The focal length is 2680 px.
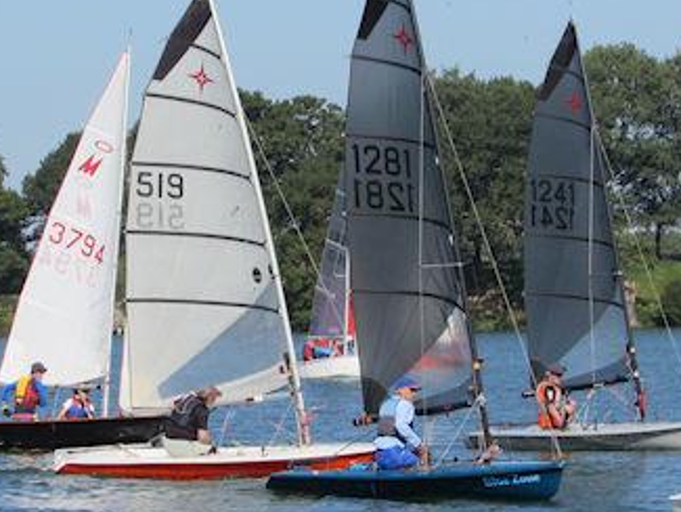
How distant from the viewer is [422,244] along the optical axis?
131ft

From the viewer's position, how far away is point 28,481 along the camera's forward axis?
44.3 meters

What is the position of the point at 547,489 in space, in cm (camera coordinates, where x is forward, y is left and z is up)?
(3808, -294, -332)

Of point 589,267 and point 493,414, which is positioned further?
point 493,414

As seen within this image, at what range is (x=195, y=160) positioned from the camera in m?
42.6

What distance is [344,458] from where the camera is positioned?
40.0m

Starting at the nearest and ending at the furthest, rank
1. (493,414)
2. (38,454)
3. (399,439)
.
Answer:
(399,439), (38,454), (493,414)

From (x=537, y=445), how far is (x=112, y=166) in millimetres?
9708

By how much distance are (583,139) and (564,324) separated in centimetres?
347

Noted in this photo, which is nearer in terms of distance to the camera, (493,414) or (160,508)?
(160,508)

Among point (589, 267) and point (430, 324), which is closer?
point (430, 324)

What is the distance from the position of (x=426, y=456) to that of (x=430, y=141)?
15.5ft

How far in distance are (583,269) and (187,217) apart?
404 inches

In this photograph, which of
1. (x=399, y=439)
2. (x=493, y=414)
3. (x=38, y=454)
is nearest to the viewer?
(x=399, y=439)

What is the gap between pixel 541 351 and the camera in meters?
50.8

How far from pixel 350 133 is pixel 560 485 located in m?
6.44

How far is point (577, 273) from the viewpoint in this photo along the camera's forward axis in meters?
50.3

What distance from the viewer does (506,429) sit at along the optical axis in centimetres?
4941

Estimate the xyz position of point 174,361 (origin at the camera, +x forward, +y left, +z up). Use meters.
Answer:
(43.65, 2.70, -1.73)

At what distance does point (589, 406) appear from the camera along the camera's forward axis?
52.6 m

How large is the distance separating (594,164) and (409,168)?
11.3m

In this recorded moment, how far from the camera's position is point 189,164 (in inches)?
1678

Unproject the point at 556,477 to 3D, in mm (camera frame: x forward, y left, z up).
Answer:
(37904, -3046, -3123)
